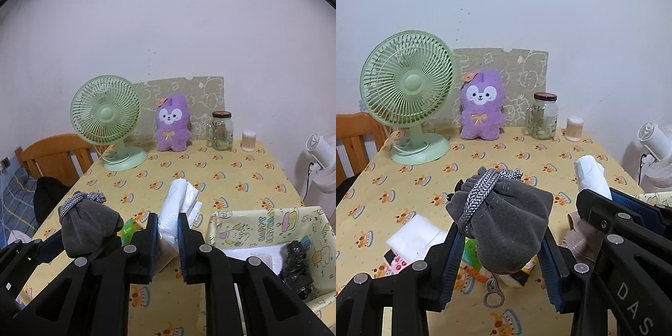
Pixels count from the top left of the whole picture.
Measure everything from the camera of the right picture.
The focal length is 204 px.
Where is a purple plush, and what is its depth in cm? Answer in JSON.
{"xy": [483, 105], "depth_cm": 56.8}
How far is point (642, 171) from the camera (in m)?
0.694
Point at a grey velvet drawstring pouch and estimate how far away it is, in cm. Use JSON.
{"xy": [506, 221], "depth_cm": 9.5}
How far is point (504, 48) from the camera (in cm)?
56.5
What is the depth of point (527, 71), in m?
0.615
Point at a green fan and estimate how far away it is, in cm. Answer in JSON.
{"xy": [407, 93], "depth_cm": 35.5}
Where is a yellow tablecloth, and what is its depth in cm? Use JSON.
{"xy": [496, 155], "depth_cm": 53.0}
